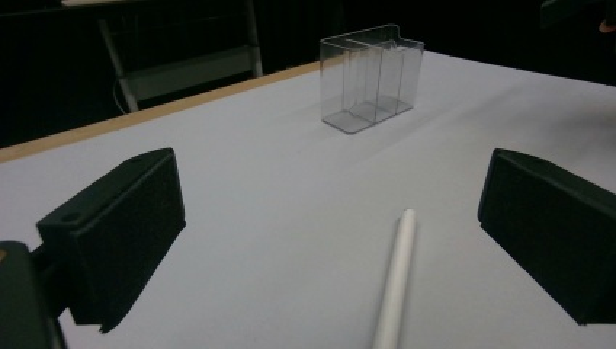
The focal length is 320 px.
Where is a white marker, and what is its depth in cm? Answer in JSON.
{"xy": [392, 306], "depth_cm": 18.7}
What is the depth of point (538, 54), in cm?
62.8
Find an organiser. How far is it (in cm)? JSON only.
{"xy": [371, 60], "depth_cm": 34.7}
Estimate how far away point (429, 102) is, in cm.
46.2
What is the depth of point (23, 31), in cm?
138.2
